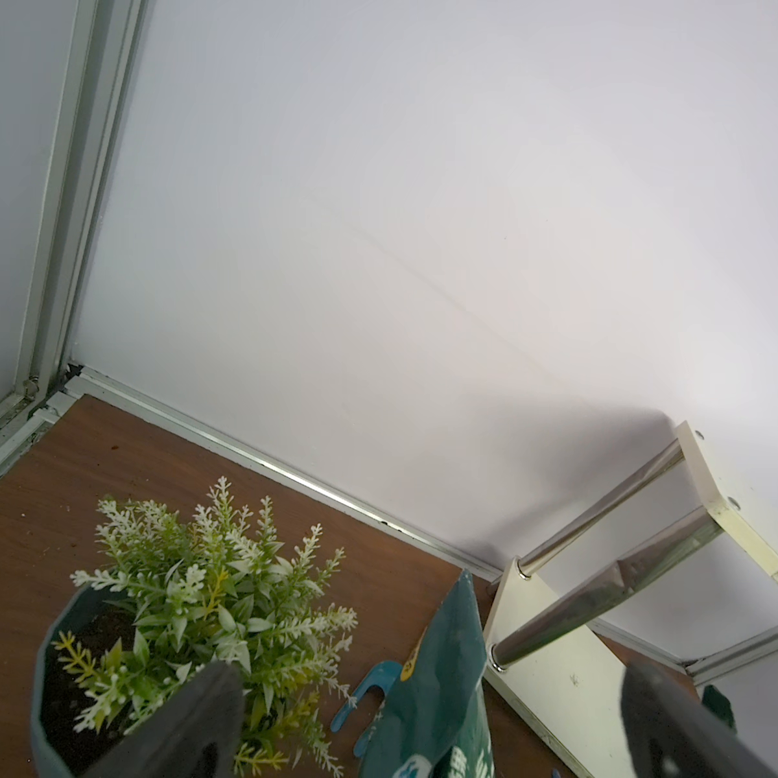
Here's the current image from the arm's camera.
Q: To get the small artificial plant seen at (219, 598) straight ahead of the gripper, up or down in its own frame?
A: down
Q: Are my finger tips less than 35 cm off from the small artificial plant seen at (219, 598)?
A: yes
